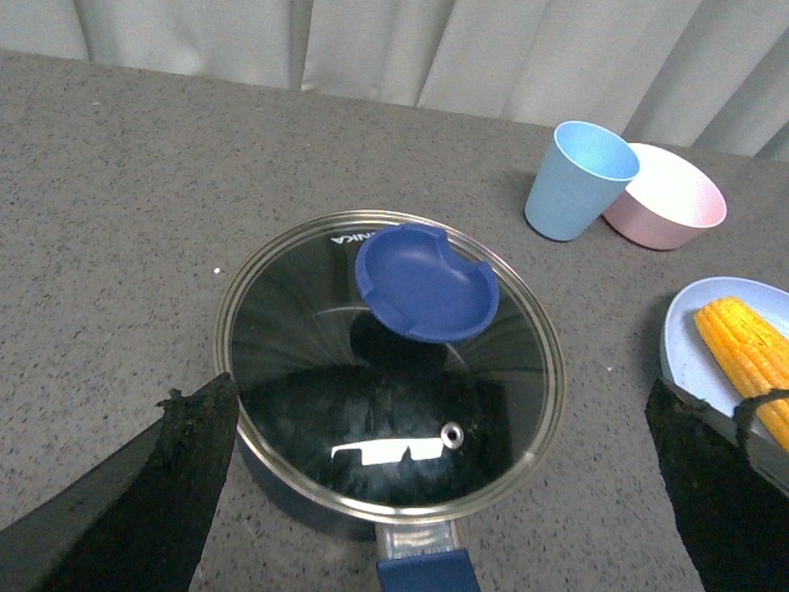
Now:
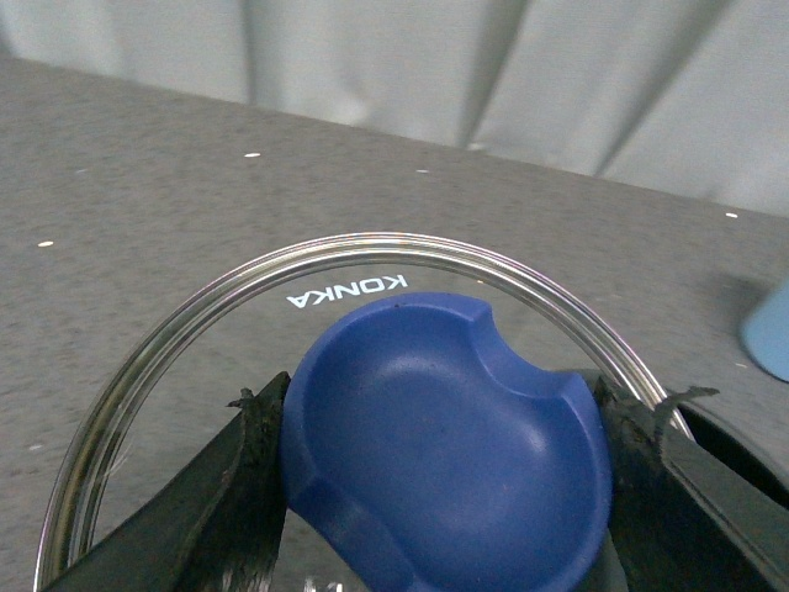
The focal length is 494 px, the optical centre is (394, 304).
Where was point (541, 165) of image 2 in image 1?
[365, 100]
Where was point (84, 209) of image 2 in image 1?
out of view
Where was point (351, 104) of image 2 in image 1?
[187, 57]
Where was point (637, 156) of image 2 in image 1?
[440, 84]
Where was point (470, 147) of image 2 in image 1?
[301, 88]
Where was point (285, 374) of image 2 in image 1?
on the gripper
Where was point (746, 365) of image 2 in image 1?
[527, 232]
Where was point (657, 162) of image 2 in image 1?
[457, 88]
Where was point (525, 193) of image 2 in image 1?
[351, 121]
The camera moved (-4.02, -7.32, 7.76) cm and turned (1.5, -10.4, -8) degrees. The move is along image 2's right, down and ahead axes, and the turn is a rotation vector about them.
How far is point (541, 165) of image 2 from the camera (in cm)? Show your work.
Same point in image 1: (365, 100)
Lens distortion: small
Without the rotation = (365, 100) rotated by (-1.5, 10.4, 8) degrees = (482, 117)
Parallax in x = 482 − 541 = -59 px
Pixels from centre = 482 − 394 = 88 px
Depth = (focal length × move right − pixels from centre × move ahead) ÷ parallax = (494 × (-4.02) − 88 × 7.76) ÷ (-59) = (-1985.88 − 682.88) ÷ (-59) = -2668.76 ÷ (-59) = 45.2 cm
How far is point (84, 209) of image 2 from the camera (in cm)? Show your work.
Same point in image 1: out of view, so can't triangulate
Depth ≈ 33.0 cm
